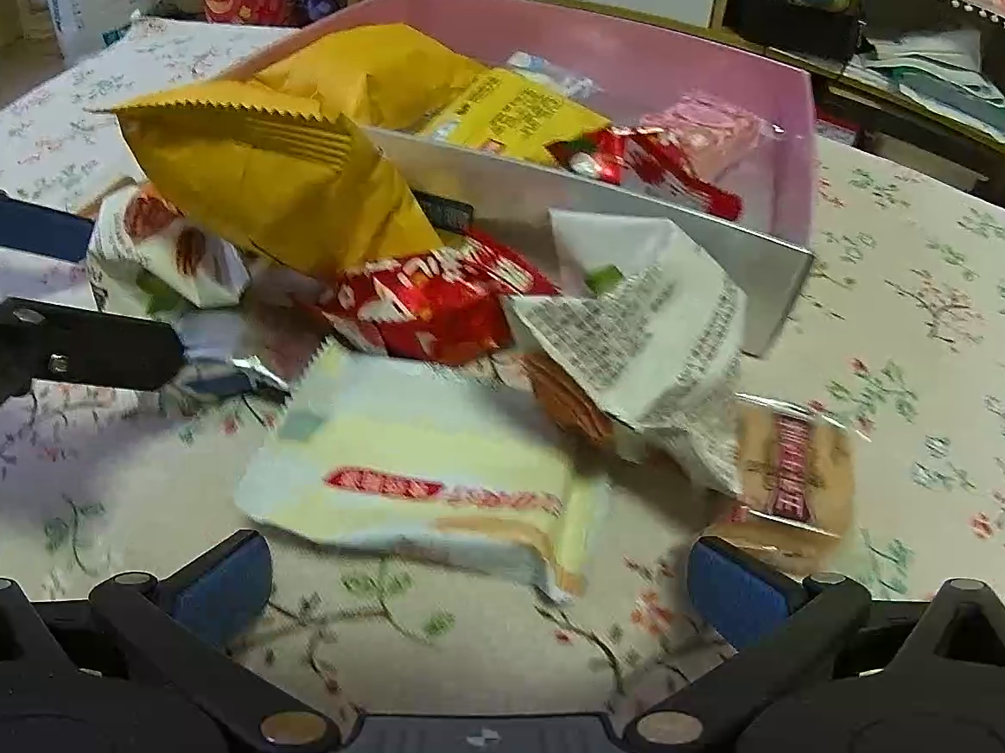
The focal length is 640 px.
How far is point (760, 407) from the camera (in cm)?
16.6
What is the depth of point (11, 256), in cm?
24.2
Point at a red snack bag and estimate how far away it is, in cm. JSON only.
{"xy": [432, 304], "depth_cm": 17.2}
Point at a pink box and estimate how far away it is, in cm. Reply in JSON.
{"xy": [644, 66], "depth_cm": 32.9}
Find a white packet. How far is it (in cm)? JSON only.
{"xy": [653, 347], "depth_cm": 14.3}
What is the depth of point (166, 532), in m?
0.155
